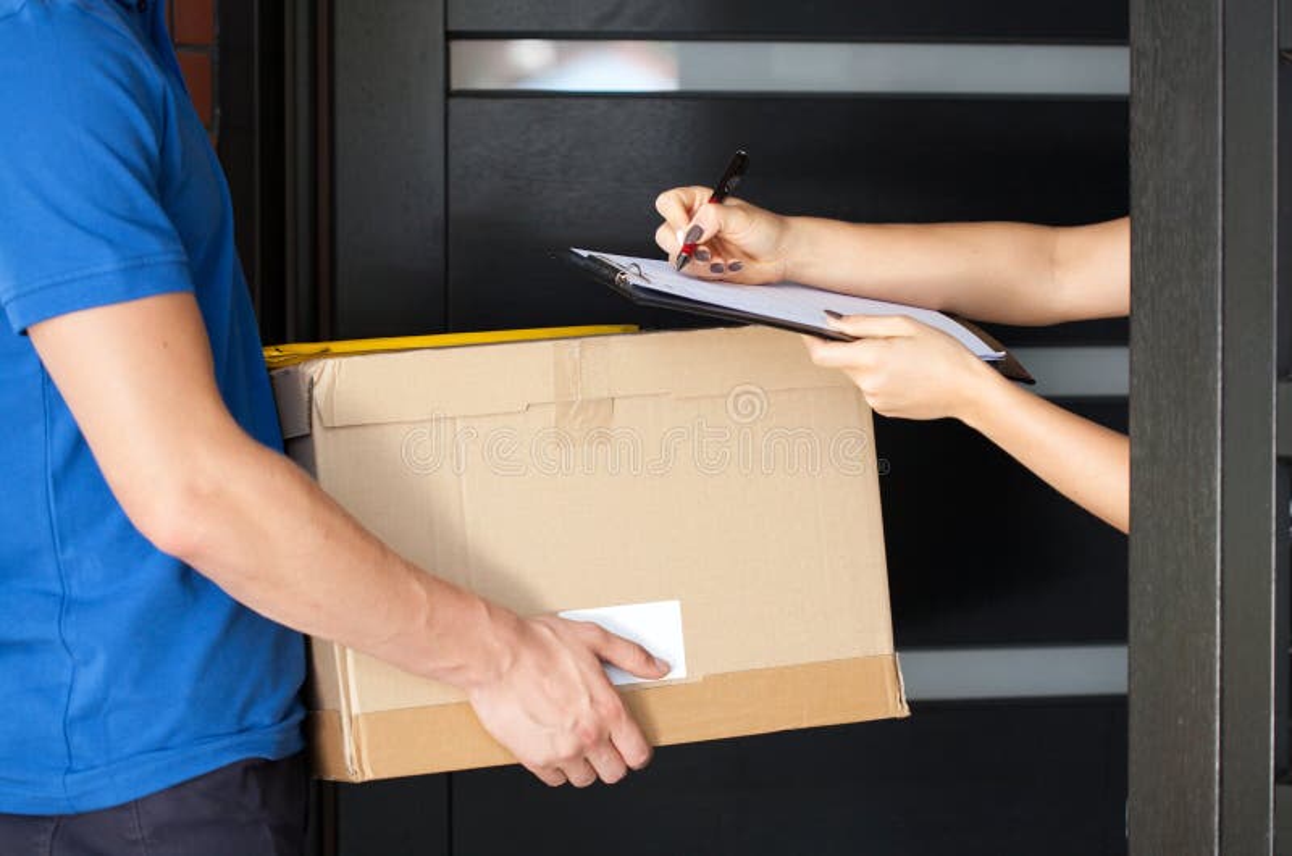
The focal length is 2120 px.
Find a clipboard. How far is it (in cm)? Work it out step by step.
Pixel: (661, 299)
Endpoints: (554, 254), (1029, 373)
Size in pixels = sqrt((1029 - 554)**2 + (373 - 254)**2) = 490 px
Actual size ~ 30.8 cm
Depth = focal length * actual size / size in pixels = 2120 * 30.8 / 490 = 133.3 cm
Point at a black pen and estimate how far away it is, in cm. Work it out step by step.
Pixel: (717, 197)
Endpoints: (677, 268), (745, 152)
Size in pixels = sqrt((745 - 677)**2 + (268 - 152)**2) = 134 px
Actual size ~ 9.8 cm
Depth = focal length * actual size / size in pixels = 2120 * 9.8 / 134 = 155.0 cm
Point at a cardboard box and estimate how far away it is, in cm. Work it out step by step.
Pixel: (608, 527)
Endpoints: (288, 449), (879, 546)
Size in pixels = sqrt((879 - 288)**2 + (546 - 449)**2) = 599 px
Actual size ~ 40.4 cm
Depth = focal length * actual size / size in pixels = 2120 * 40.4 / 599 = 143.0 cm
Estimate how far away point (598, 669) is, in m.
1.40
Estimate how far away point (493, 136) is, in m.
2.04
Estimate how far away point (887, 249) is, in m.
1.69
